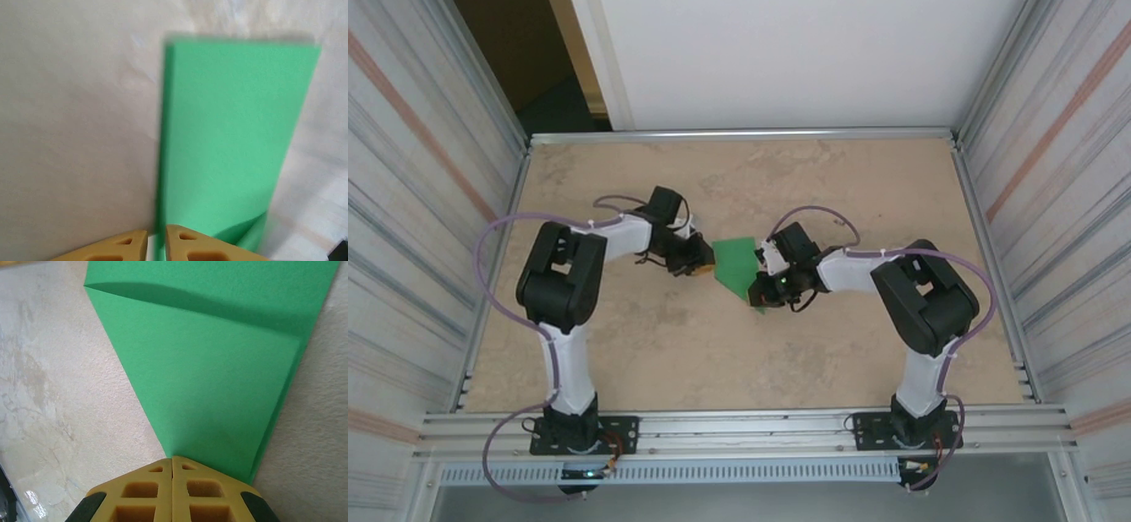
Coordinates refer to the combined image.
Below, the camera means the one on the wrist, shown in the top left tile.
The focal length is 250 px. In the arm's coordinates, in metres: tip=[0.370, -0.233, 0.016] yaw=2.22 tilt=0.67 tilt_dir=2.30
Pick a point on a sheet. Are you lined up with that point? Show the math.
Sheet: pixel (235, 135)
Spot straight below the gripper: (149, 233)
Error right in the image ≈ 0.046 m
Error up in the image ≈ 0.031 m
Image right, in the arm's axes = (cos(yaw), sin(yaw)) = (cos(2.22), sin(2.22)) = (-0.605, 0.797)
Image up, in the arm's axes = (-sin(yaw), cos(yaw)) = (-0.797, -0.605)
Move = error right * image right + error up * image up = 0.046 * (-0.605, 0.797) + 0.031 * (-0.797, -0.605) = (-0.053, 0.018) m
New position = tip + move = (0.370, -0.233) + (-0.053, 0.018) = (0.317, -0.215) m
Length of the move = sqrt((-0.053)^2 + 0.018^2) = 0.056 m
Lined up (within 0.02 m)? 0.056 >= 0.02, so no
